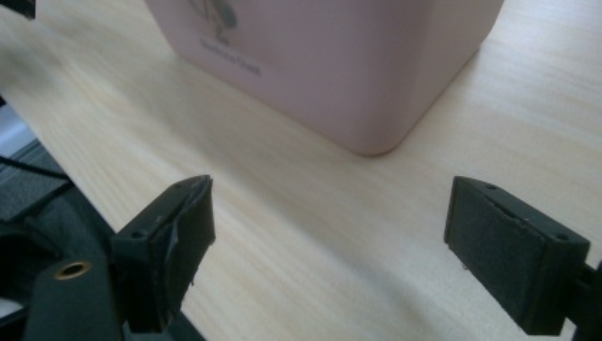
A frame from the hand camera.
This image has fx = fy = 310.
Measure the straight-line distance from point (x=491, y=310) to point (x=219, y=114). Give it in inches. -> approximately 7.3 inches
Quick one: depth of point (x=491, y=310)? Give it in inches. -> approximately 4.9 inches
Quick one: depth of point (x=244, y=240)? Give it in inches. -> approximately 6.2 inches
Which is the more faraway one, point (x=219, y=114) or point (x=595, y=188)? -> point (x=219, y=114)
